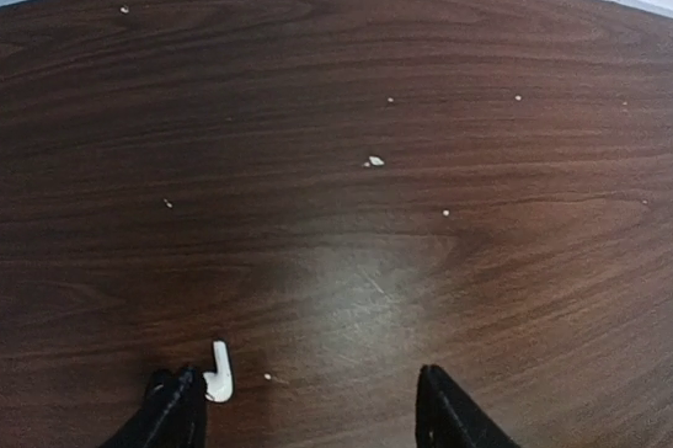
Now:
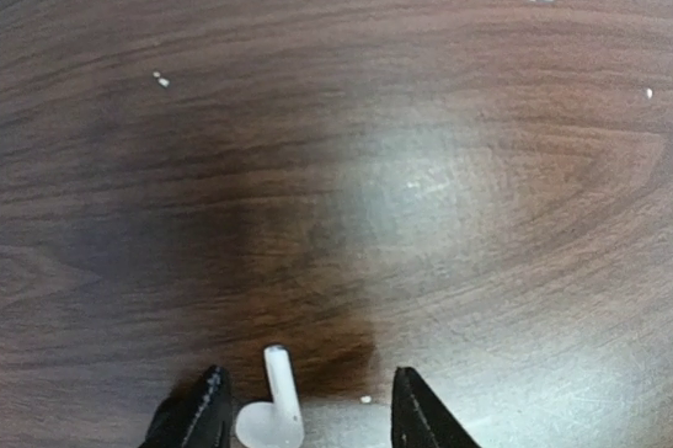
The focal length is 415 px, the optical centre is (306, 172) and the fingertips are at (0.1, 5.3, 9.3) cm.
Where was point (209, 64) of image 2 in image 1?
[192, 198]
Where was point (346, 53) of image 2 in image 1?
[264, 197]
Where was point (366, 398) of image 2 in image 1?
[267, 375]
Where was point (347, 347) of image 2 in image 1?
[257, 345]
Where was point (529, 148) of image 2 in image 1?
[365, 246]
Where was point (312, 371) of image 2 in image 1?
[237, 357]
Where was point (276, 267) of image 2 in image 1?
[221, 301]
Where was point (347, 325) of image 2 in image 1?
[258, 333]
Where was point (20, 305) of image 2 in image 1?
[70, 318]
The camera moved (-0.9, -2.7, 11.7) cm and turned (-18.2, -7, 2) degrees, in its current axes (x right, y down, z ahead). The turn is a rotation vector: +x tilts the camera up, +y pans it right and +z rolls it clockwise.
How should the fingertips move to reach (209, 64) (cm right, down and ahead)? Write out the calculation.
Match in image 1: (192, 198)
Lens distortion: small
Corrected for the turn = (192, 198) rotated by (18.2, 7, -2) degrees = (242, 68)
Shift in x = 242 - 209 = 33 px
Pixels from centre = 242 - 306 = -64 px
Depth = (focal length · move right - pixels from centre · move ahead) / shift = (415 · (-0.9) - (-64) · 11.7) / 33 = (-373.5 - (-748.8)) / 33 = 375.3 / 33 = 11.4 cm
Right of the camera ≈ -2.8 cm
Down from the camera ≈ -3.1 cm
Offset = (right, down, depth) - fingertips = (-2.8, -3.1, 11.4) - (0.1, 5.3, 9.3) = (-2.9, -8.4, 2.1) cm
Would the fingertips close on that exact spot? no
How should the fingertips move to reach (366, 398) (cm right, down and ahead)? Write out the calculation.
Match in image 1: (267, 375)
Lens distortion: large, but it mostly cancels out here
Corrected for the turn = (267, 375) rotated by (18.2, 7, -2) degrees = (324, 229)
Shift in y = 229 - 398 = -169 px
Pixels from centre = 229 - 172 = 57 px
Depth = (focal length · move down - pixels from centre · move ahead) / shift = (415 · (-2.7) - 57 · 11.7) / (-169) = (-1120.5 - 666.9) / (-169) = -1787.4 / (-169) = 10.6 cm
Right of the camera ≈ 1.7 cm
Down from the camera ≈ 6.4 cm
Offset = (right, down, depth) - fingertips = (1.7, 6.4, 10.6) - (0.1, 5.3, 9.3) = (1.6, 1.1, 1.3) cm
Would the fingertips close on that exact spot? maybe
